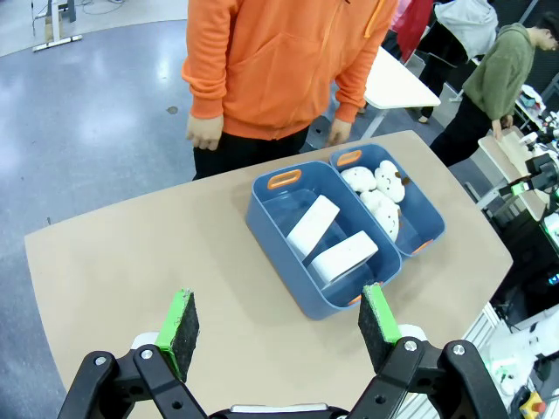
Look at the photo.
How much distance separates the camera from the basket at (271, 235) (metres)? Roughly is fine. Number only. 0.54
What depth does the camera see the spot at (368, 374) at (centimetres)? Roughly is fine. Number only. 51
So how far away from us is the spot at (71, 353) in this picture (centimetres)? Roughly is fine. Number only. 38
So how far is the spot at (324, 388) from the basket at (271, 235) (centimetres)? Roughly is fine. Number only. 28
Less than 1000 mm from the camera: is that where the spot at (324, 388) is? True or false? true
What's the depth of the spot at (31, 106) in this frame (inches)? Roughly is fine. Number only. 60
